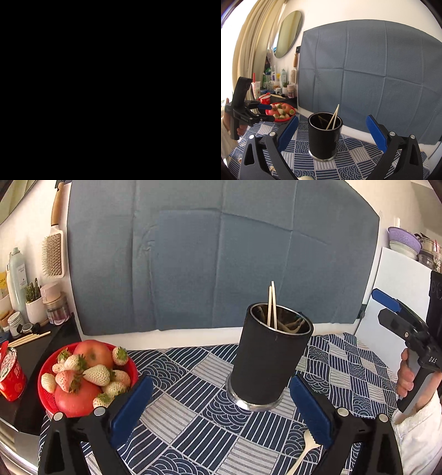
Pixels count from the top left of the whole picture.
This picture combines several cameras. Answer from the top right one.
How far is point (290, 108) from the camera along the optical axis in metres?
0.429

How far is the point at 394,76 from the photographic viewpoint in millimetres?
288

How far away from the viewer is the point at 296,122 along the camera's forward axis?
0.098 m

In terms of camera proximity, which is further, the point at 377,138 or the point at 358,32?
the point at 358,32

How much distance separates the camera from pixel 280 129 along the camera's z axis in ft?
0.239

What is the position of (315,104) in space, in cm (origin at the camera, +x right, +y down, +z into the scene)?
(-10.1, 8.0, 55.3)

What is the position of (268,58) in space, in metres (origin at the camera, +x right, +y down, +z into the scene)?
(-0.857, -0.455, 0.846)

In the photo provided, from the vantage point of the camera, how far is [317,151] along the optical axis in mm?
224

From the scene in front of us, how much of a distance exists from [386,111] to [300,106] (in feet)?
1.992

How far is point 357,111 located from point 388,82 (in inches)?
7.99

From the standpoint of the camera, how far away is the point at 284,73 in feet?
2.196

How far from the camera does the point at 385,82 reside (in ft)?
1.037

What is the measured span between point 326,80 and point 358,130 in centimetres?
33.5

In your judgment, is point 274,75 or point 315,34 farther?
point 274,75

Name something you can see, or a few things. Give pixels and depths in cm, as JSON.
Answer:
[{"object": "cup", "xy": [324, 137], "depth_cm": 20.2}, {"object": "chopsticks", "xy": [335, 117], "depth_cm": 27.1}]

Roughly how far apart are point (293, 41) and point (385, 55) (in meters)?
0.689

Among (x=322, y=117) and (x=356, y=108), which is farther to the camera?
(x=356, y=108)

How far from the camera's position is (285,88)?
62.8 centimetres
